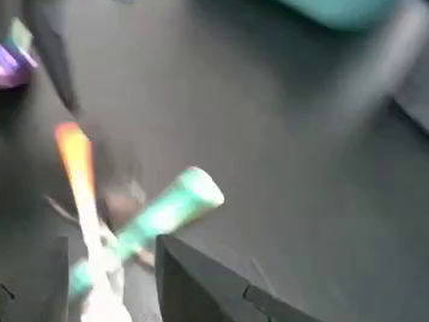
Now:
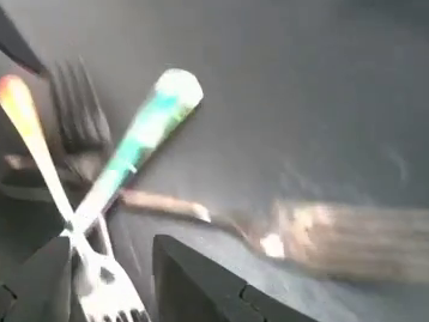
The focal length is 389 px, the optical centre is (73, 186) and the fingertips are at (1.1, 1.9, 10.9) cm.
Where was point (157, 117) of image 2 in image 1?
[177, 203]
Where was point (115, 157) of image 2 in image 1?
[136, 219]
